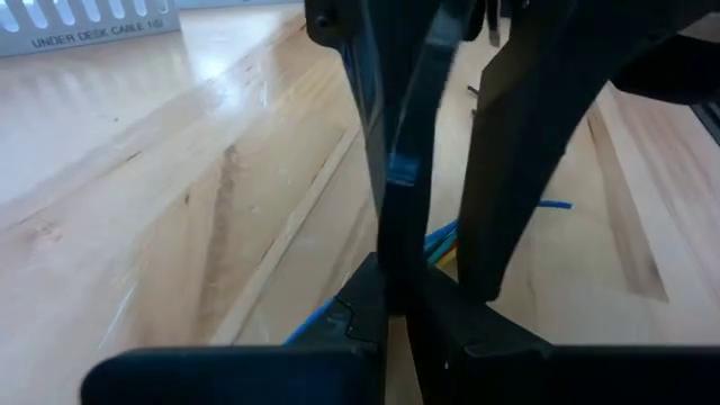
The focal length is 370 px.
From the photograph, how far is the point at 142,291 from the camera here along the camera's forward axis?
11.5 cm

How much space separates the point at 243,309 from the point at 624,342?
124mm

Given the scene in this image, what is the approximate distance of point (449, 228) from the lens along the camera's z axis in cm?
14.8

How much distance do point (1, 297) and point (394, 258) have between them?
4.72 inches

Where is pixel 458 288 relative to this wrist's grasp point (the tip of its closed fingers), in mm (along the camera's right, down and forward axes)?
(11, -1, -29)

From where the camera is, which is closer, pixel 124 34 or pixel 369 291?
pixel 369 291

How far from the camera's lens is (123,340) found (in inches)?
4.09

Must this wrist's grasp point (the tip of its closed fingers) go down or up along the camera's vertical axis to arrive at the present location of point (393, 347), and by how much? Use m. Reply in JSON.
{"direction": "down", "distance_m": 0.024}

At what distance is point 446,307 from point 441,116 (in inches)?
6.43

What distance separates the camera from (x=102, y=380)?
35mm

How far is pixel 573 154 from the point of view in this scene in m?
0.194

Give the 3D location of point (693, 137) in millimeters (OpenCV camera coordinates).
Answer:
(200, -41, 219)

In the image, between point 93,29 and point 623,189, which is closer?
point 623,189

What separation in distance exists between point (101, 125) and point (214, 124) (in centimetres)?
5.3

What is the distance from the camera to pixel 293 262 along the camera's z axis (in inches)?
5.08

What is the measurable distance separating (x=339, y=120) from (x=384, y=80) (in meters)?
0.118

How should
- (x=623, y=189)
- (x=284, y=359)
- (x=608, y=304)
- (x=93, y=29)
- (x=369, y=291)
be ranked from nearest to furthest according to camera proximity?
(x=284, y=359) → (x=369, y=291) → (x=608, y=304) → (x=623, y=189) → (x=93, y=29)

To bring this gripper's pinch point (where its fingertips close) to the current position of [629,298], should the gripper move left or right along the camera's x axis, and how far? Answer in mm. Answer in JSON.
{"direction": "right", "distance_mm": 86}

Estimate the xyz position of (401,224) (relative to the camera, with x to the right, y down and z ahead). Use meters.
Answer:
(0.009, 0.005, 0.091)

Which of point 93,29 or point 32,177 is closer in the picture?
point 32,177

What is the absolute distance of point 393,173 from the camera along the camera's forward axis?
8.7cm

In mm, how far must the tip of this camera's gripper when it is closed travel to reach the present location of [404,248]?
20

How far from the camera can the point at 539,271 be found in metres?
0.135

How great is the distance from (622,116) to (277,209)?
22.6 cm

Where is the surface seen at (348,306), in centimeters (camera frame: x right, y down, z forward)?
(-0.3, 2.0, 7.1)

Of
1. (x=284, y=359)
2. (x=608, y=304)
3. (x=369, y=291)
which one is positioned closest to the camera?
(x=284, y=359)

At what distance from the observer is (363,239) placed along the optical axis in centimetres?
14.0
